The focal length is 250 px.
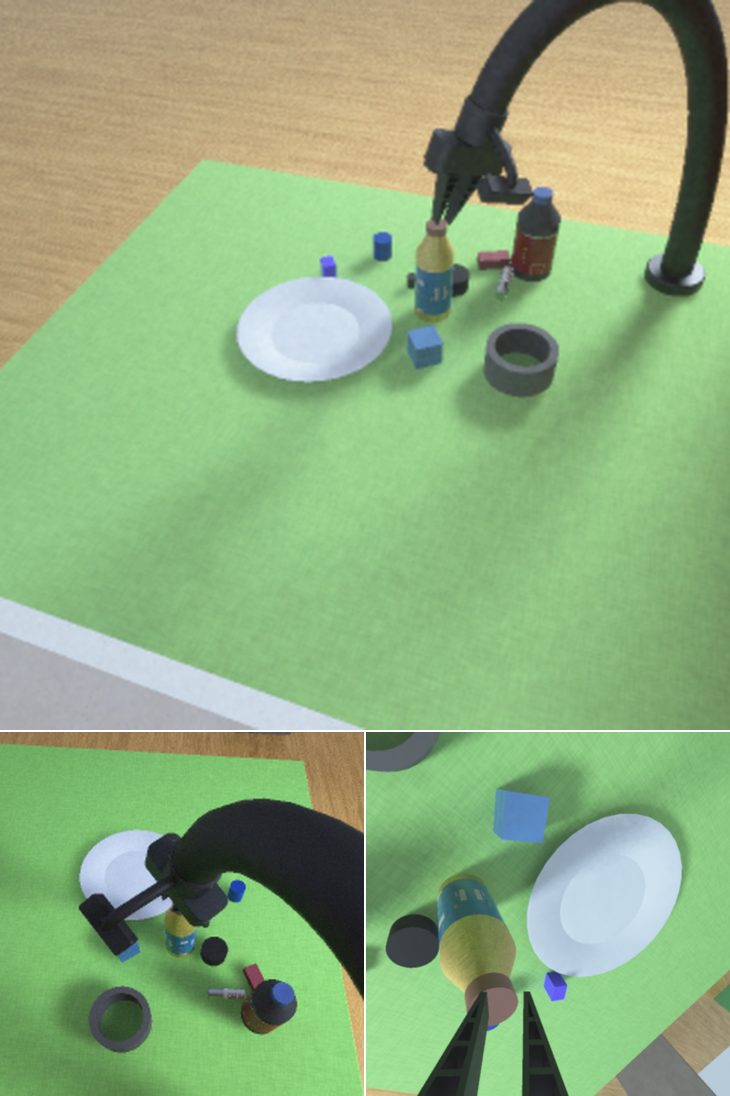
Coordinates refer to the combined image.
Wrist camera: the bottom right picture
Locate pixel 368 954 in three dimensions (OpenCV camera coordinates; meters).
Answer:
(-0.193, 0.043, 0.263)

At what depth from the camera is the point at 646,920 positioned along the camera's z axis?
0.39 m

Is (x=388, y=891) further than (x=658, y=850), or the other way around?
(x=658, y=850)

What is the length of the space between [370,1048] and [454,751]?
0.36 metres

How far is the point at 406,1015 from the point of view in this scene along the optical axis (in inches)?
12.44

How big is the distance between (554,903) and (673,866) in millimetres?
173

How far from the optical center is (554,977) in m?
0.37

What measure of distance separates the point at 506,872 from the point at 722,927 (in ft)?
1.44

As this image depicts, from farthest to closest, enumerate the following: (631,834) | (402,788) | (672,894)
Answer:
(672,894), (631,834), (402,788)

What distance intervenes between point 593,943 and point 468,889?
0.21m

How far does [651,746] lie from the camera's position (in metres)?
0.28

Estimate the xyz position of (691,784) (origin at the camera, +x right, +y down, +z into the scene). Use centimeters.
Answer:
(17.7, -16.0, 32.4)

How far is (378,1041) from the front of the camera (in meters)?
0.32

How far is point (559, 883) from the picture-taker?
304 millimetres

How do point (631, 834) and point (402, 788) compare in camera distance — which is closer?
point (402, 788)

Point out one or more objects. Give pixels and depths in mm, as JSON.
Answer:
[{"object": "cap", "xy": [413, 941], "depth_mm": 246}, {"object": "plate", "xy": [604, 895], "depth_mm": 346}, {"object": "bottle", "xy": [476, 945], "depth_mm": 163}, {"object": "cube", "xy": [520, 816], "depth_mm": 222}]

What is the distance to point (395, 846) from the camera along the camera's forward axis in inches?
8.99

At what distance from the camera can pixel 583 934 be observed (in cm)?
36.3
